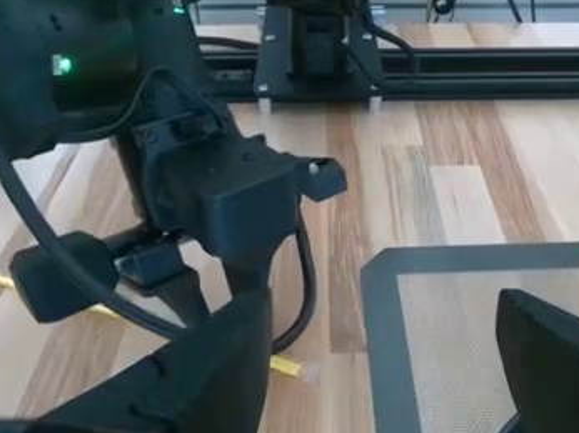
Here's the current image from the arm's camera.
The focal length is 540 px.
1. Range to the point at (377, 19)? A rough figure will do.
About 64cm.
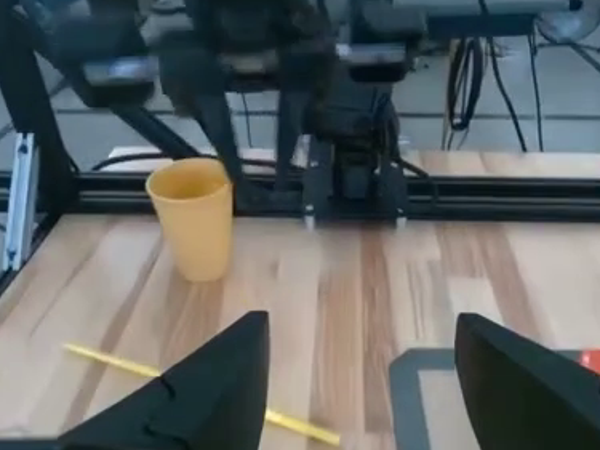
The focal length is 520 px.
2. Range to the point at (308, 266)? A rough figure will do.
About 55cm.
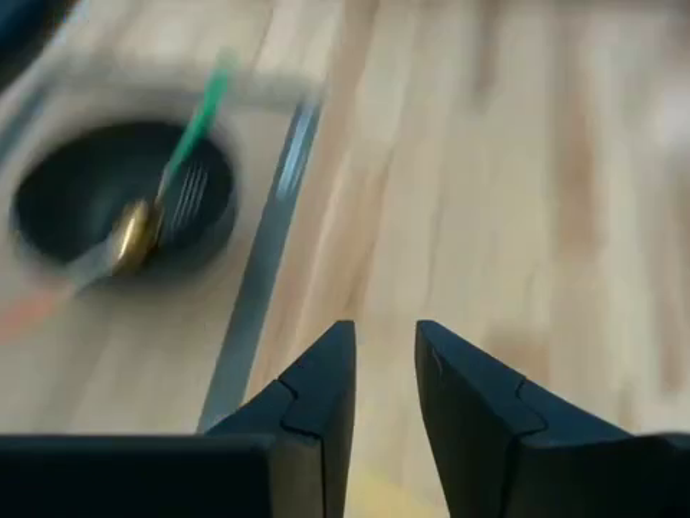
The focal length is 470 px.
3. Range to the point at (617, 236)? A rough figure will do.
About 37cm.
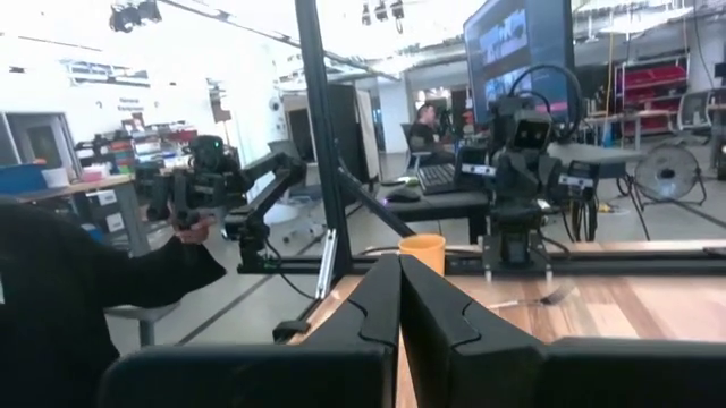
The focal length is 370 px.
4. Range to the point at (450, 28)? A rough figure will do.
About 457cm.
